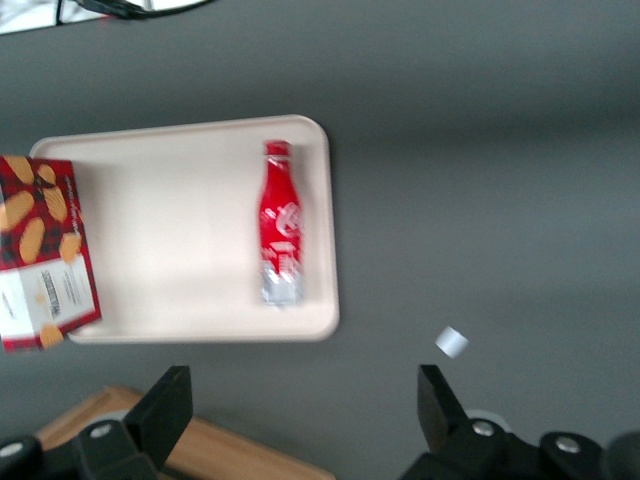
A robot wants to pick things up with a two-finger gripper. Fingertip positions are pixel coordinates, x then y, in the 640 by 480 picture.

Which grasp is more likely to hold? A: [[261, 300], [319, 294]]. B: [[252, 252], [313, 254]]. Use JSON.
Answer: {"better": "B", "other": "slips"}

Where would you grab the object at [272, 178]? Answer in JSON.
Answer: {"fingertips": [[253, 223], [311, 226]]}

